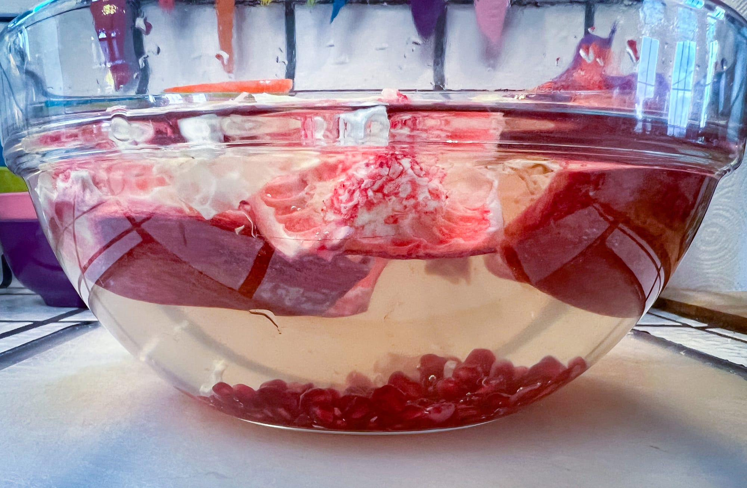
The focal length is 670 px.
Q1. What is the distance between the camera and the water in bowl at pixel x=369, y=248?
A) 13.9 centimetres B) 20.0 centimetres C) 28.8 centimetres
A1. B)

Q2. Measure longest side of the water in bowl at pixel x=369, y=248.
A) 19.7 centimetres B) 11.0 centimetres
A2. A)

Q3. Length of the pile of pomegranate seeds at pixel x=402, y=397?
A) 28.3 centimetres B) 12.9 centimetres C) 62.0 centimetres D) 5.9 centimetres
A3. B)

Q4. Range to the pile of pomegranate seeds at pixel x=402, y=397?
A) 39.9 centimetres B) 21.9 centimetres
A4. B)

